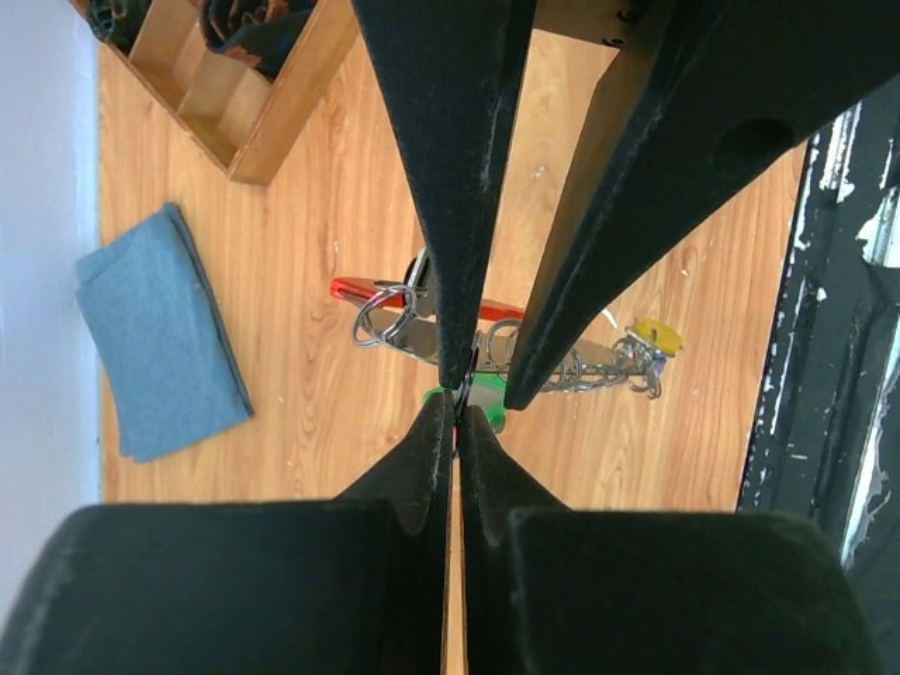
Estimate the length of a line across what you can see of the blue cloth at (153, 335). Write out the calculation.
Physical span: about 23.4 cm
Edges: (119, 238), (191, 443)
Span in the image = sqrt((191 - 119)^2 + (443 - 238)^2) = 217 px
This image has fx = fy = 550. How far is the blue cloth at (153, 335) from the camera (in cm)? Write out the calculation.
Depth = focal length * physical span / span in the image = 550 * 23.4 / 217 = 59.3 cm
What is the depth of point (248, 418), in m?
0.56
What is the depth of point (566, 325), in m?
0.10
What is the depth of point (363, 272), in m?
0.48
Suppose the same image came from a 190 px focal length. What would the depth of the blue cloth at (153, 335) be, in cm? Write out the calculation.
Depth = focal length * physical span / span in the image = 190 * 23.4 / 217 = 20.5 cm
